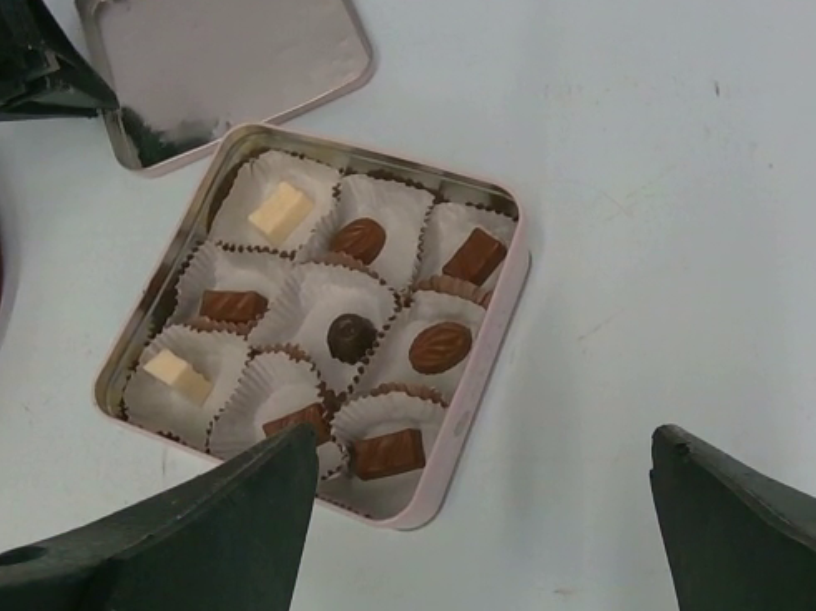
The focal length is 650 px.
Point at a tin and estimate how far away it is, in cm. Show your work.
Pixel: (484, 361)
Edge pixels: (169, 246), (489, 377)
Span in the image = sqrt((489 - 169)^2 + (377 - 246)^2) = 346 px
Real span: about 18.9 cm
Depth = focal length * real span / span in the image = 650 * 18.9 / 346 = 35.5 cm
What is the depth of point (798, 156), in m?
0.382
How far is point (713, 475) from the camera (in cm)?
10.9
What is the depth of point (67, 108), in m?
0.413
